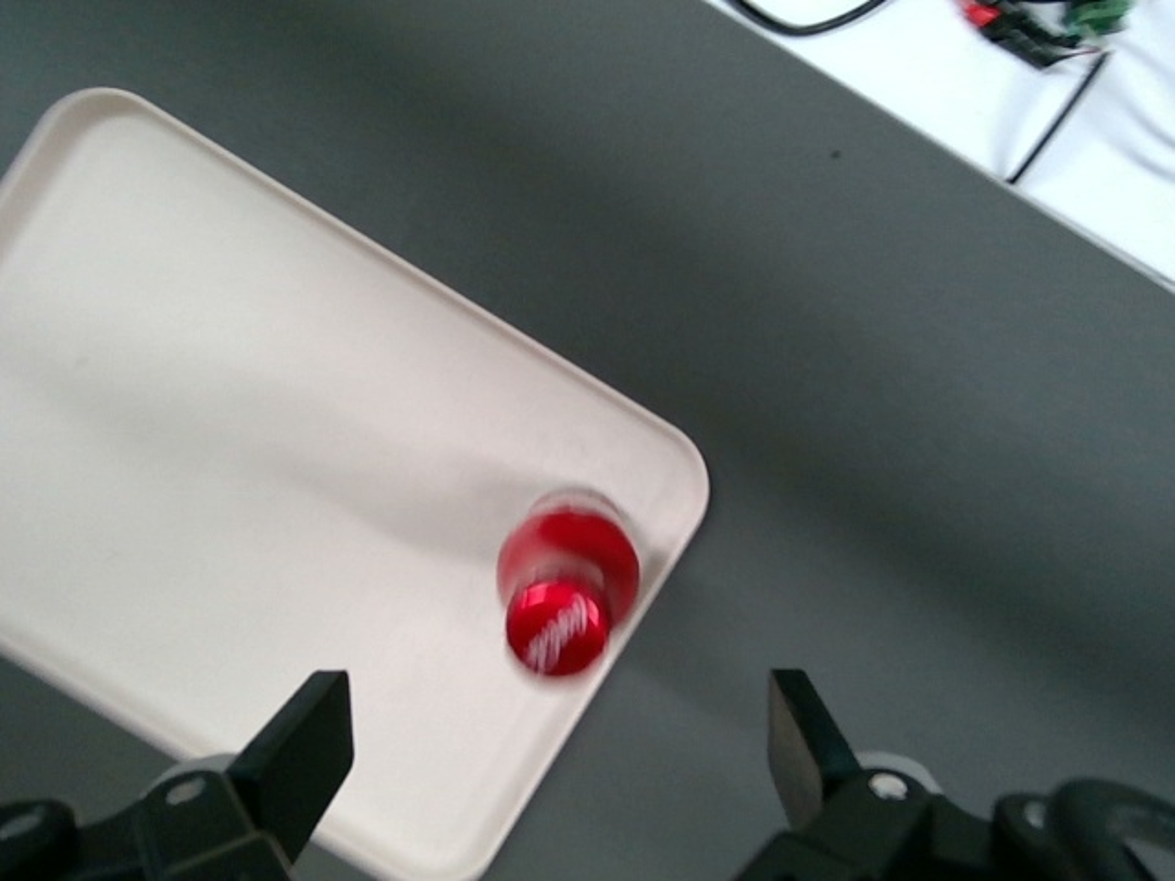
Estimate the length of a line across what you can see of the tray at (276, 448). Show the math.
True span ~ 27.5 cm
Opposite edges: (123, 721), (405, 264)
Span in pixels = sqrt((405 - 123)**2 + (721 - 264)**2) = 537 px
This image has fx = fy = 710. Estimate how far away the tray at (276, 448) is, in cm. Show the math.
Depth = focal length * true span / span in pixels = 710 * 27.5 / 537 = 36.4 cm
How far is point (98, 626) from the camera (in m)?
0.357
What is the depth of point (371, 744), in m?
0.362
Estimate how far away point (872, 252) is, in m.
0.367
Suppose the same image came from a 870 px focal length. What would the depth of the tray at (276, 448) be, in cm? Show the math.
Depth = focal length * true span / span in pixels = 870 * 27.5 / 537 = 44.6 cm
